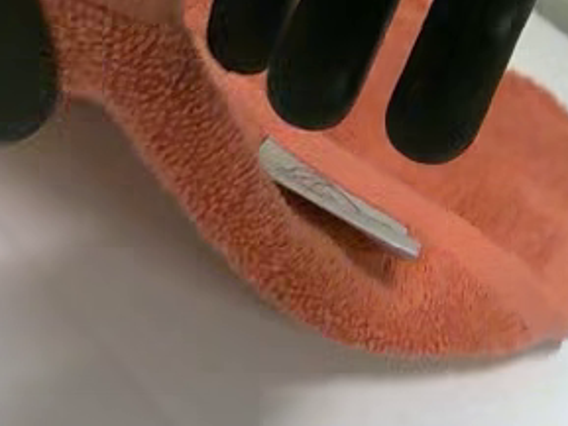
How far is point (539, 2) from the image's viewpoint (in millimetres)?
640

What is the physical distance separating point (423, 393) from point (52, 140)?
0.139 m

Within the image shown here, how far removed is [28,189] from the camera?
0.217m

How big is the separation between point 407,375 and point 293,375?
0.146 feet

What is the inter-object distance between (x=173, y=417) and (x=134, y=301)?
0.034m

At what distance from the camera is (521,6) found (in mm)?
121

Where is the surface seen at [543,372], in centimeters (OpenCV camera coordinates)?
(9.1, 5.5, 29.2)

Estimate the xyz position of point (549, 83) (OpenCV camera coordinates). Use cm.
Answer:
(17.2, -8.6, 52.5)

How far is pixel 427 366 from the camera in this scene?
260 millimetres

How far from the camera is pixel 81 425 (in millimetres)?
178

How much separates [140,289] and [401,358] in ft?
0.296

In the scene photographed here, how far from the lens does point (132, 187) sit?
242 mm

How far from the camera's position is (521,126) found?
16.59 inches

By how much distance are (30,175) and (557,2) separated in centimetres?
52.9

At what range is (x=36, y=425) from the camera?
172 mm

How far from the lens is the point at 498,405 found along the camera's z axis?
26.5cm

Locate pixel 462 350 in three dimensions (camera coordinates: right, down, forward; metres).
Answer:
(0.059, 0.045, 0.271)
